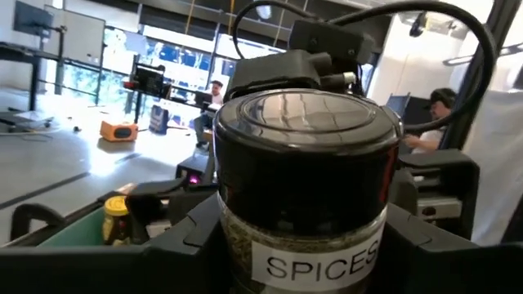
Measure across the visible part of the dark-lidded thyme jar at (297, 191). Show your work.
Real span: about 4.0 cm
Opposite edges: (219, 191), (387, 191)
Span in the image = 387 - 219 = 168 px
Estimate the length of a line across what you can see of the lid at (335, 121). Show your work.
Real span: about 4.3 cm
Opposite edges: (218, 116), (399, 124)
Span in the image = sqrt((399 - 218)^2 + (124 - 116)^2) = 181 px
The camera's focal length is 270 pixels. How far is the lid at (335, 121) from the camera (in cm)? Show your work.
Distance = focal length * real span / span in the image = 270 * 4.3 / 181 = 6.4 cm
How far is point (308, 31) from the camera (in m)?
0.191
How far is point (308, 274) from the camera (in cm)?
6.2
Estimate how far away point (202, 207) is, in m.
0.080
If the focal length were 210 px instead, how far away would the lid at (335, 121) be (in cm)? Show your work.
Distance = focal length * real span / span in the image = 210 * 4.3 / 181 = 5.0 cm
